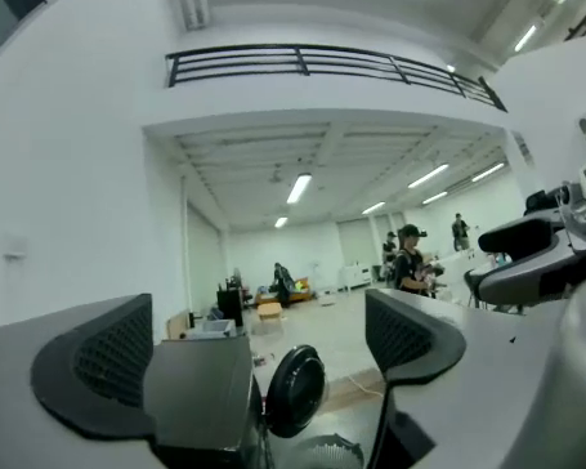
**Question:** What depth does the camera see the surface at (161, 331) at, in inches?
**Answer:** 55.6 in

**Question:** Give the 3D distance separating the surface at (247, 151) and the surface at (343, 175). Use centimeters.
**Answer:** 213.0 cm

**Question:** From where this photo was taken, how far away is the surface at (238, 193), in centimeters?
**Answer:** 379.8 cm

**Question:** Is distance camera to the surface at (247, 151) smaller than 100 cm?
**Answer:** no

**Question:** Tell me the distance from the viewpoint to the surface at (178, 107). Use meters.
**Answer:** 1.287 m

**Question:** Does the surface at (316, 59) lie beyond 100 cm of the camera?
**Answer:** yes

